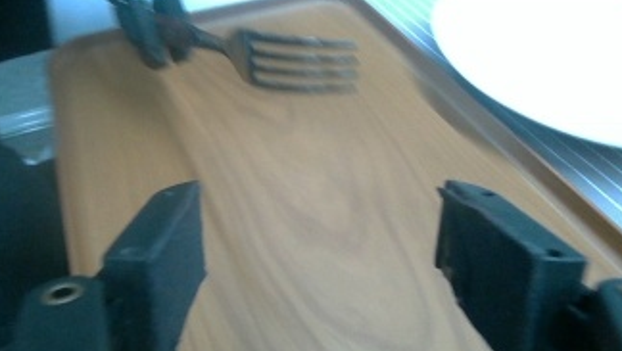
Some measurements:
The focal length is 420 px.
**Question:** Camera distance of the tines at (300, 58)? Use cm. A rough figure will do.
**Answer:** Approx. 33 cm

**Question:** Report the depth value at the surface at (239, 133). Use cm. A rough figure will do.
**Answer:** Approx. 27 cm

**Question:** Relative to the camera, is the surface at (596, 350) farther off than the surface at (423, 282)?
**Answer:** No

**Question:** the depth at the surface at (394, 221)? Use cm. A rough figure will do.
**Answer:** Approx. 23 cm

**Question:** From the tines at (300, 58), how far is the surface at (394, 221)? Use cm. A rough figure will do.
**Answer:** Approx. 16 cm

